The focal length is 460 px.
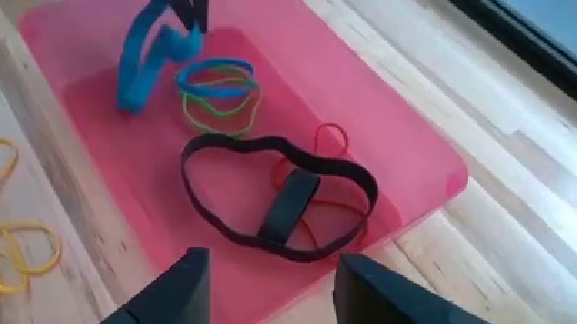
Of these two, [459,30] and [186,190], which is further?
[459,30]

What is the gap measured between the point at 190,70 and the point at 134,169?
10.1 cm

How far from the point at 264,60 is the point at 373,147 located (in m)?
0.117

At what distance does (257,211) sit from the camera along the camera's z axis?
313mm

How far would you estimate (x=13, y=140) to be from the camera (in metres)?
0.311

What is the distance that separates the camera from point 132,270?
0.275m

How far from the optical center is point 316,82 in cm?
38.5

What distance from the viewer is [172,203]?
0.305m

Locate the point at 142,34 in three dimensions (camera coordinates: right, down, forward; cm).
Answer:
(-10.6, -9.2, 32.9)

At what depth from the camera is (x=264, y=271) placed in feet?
0.951

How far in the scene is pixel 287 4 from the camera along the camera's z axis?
0.431 meters

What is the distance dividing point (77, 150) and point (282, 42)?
0.634ft

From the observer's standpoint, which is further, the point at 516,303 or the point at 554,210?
the point at 554,210

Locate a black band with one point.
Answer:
[260, 206]

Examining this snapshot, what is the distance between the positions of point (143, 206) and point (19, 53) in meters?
0.178

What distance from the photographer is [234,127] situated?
1.143ft

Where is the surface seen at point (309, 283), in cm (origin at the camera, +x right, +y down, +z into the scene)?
(1.2, 7.6, 29.1)

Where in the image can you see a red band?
[332, 142]
